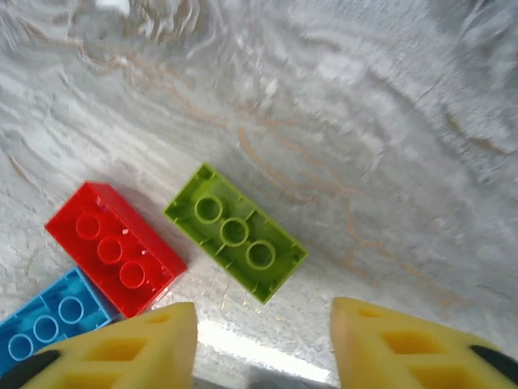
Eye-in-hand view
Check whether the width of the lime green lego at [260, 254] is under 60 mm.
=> yep
